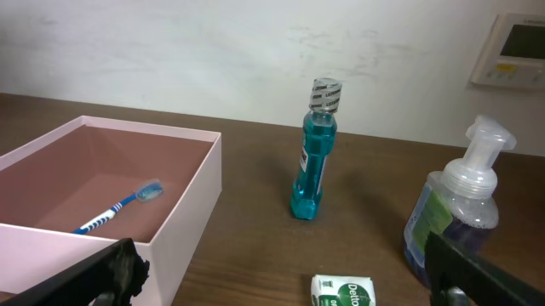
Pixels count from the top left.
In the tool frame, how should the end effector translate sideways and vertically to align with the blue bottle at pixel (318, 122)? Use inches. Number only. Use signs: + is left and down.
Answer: [-2.0, 1.0]
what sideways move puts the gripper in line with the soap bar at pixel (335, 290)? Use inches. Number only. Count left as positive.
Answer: -2.3
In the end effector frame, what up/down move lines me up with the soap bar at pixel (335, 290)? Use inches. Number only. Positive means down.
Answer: 5.5
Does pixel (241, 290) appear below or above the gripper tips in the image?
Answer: below
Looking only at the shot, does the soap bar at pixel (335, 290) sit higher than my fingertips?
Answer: no
